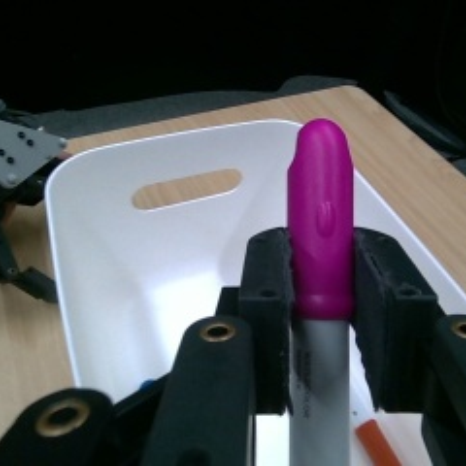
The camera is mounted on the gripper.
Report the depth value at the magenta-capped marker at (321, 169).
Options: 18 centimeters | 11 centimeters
11 centimeters
